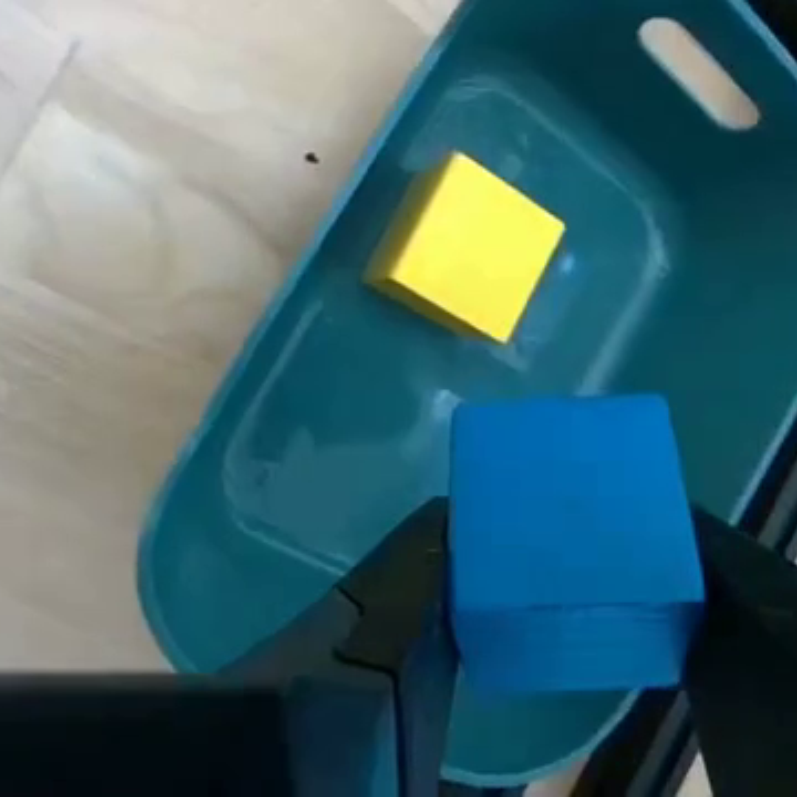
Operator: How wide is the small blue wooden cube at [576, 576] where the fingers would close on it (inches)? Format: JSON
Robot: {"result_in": 1}
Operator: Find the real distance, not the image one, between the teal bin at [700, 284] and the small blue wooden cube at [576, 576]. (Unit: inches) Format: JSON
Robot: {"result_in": 5}
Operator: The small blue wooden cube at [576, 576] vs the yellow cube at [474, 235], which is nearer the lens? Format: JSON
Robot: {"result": "small blue wooden cube"}
